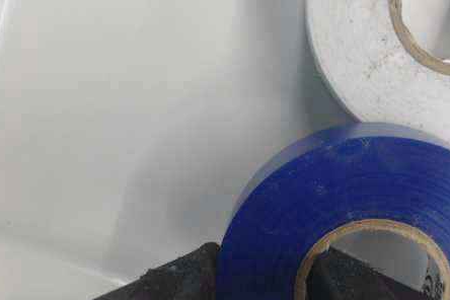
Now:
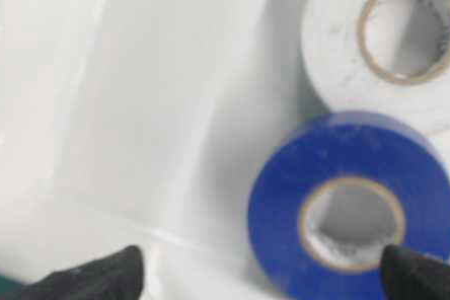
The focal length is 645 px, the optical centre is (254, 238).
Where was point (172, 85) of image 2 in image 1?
[125, 73]
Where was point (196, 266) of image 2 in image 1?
out of view
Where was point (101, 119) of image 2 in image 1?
[27, 120]
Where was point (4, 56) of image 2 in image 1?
out of view
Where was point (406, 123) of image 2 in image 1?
out of view
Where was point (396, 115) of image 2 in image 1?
[444, 118]
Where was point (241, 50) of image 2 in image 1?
[221, 22]
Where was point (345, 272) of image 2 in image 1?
out of view
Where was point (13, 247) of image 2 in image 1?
out of view
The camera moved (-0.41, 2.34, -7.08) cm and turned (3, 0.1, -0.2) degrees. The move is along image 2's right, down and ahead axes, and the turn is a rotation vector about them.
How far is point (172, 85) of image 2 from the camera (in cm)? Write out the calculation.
Match in image 1: (125, 73)
Lens distortion: small
Without the rotation = (125, 73) rotated by (-3, -0.1, 0.2) degrees = (126, 108)
Disparity in x = 126 - 172 = -46 px
Pixels from centre = 126 - 254 = -128 px
Depth = (focal length · move right - pixels from centre · move ahead) / disparity = (645 · (-0.41) - (-128) · (-7.08)) / (-46) = (-264.45 - 906.24) / (-46) = -1170.69 / (-46) = 25.4 cm
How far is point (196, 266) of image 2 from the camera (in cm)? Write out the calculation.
Match in image 1: out of view, so can't triangulate
Estimated depth ≈ 26.2 cm
